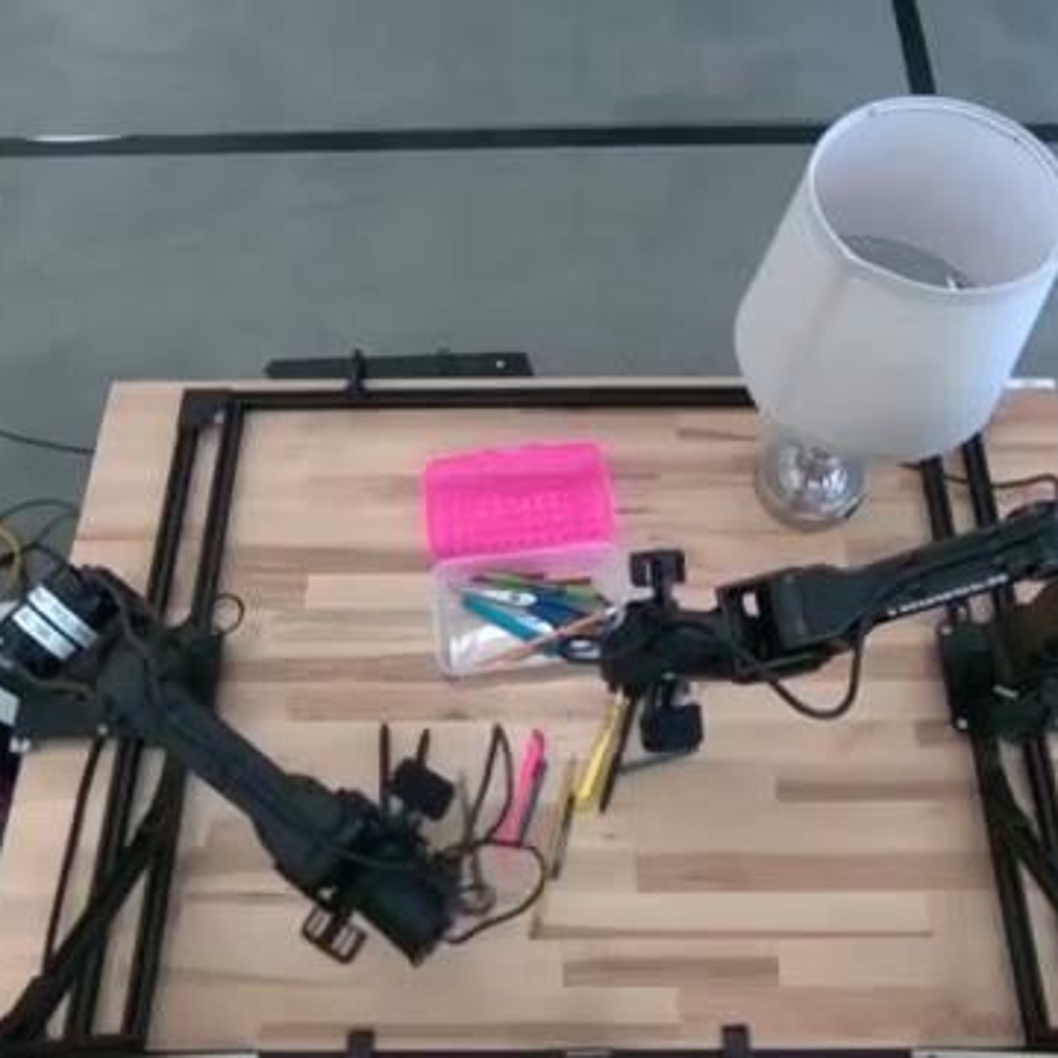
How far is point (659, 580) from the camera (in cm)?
86.3
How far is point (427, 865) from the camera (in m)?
0.826
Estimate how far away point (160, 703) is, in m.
0.641
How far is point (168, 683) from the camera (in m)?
0.644
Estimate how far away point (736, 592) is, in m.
0.767
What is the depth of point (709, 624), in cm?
73.5
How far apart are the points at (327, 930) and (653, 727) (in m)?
0.342
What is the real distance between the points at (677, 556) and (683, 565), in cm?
1.1
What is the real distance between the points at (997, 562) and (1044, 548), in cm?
3.2
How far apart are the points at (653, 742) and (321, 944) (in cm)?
34.5
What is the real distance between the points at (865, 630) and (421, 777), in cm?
42.7
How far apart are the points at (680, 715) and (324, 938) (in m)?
0.374
